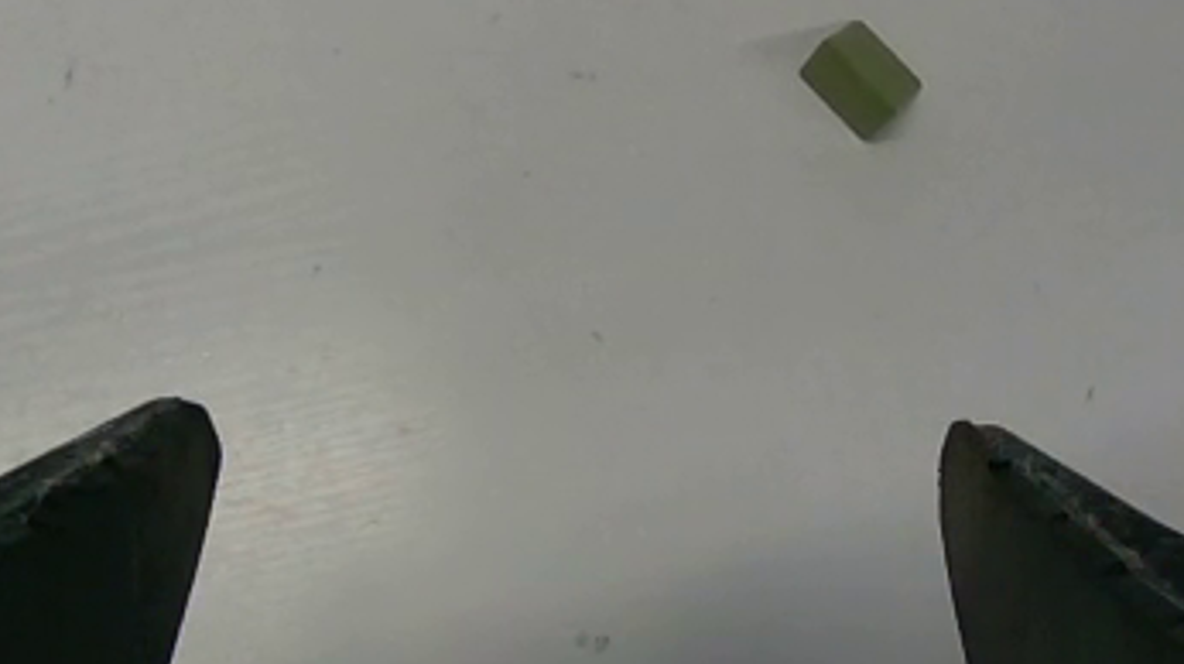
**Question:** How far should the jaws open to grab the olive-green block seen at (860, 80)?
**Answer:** Looks like 3.2 centimetres.

